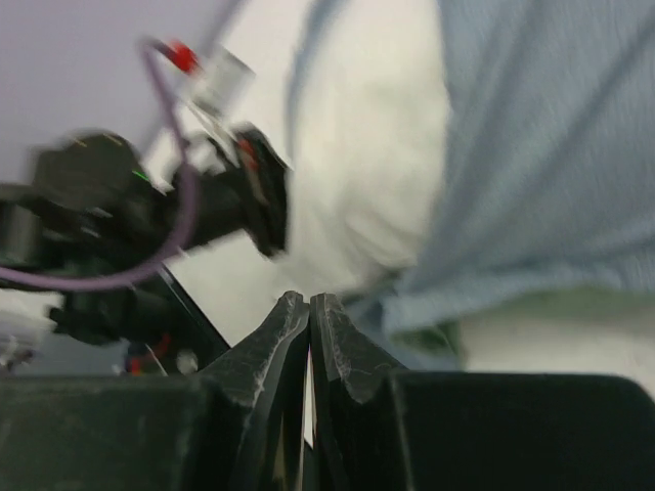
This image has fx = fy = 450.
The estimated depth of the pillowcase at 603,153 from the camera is 19.1 centimeters.
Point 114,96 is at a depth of 67.7 centimeters.
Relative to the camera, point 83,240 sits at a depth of 30.3 centimeters.
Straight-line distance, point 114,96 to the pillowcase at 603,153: 68.9 centimeters.
